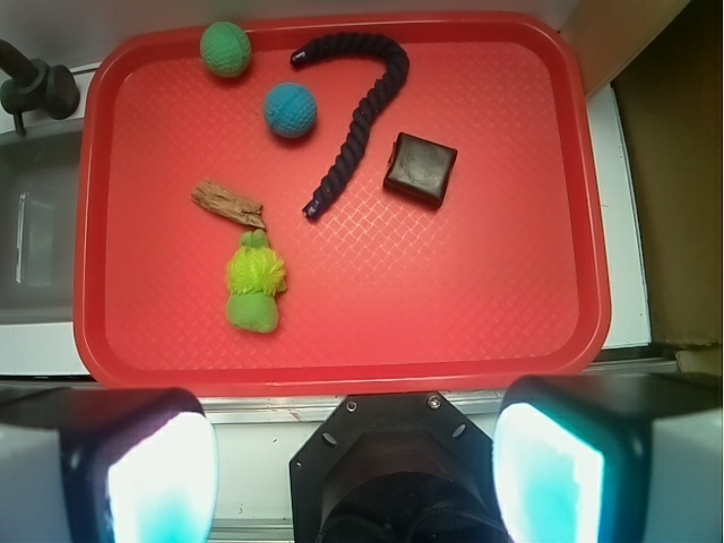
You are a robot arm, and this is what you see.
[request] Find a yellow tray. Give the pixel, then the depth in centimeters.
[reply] This photo doesn't show any yellow tray.
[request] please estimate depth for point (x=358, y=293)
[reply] 28.7 cm from the camera.
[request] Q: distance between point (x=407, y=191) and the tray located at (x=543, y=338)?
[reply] Looks like 15.2 cm.
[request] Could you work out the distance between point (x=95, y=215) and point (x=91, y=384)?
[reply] Straight line: 13.8 cm.
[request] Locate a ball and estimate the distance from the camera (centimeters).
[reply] (x=291, y=110), 26.8 cm
